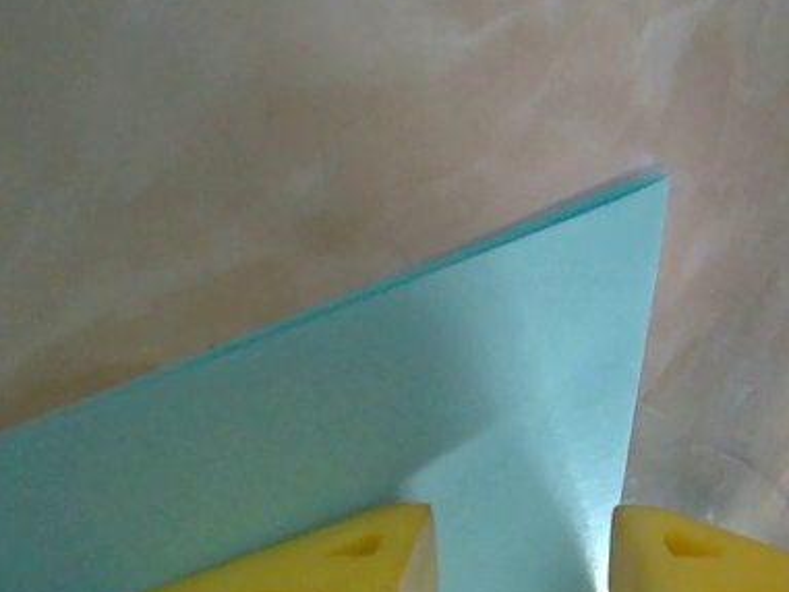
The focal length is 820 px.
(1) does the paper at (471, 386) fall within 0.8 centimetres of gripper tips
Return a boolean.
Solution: false
